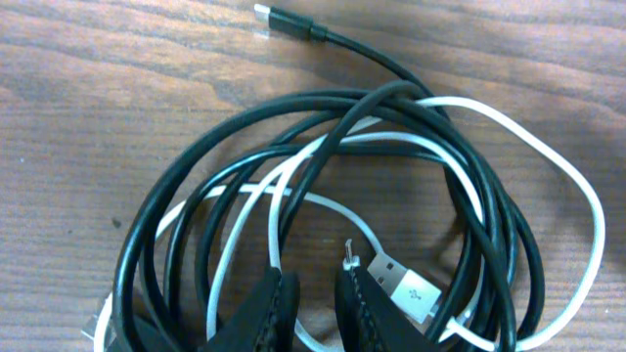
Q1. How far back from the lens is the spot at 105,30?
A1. roughly 137 mm

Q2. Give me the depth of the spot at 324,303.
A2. roughly 122 mm

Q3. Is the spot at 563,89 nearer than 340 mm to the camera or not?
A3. yes

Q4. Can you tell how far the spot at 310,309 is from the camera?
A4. roughly 122 mm

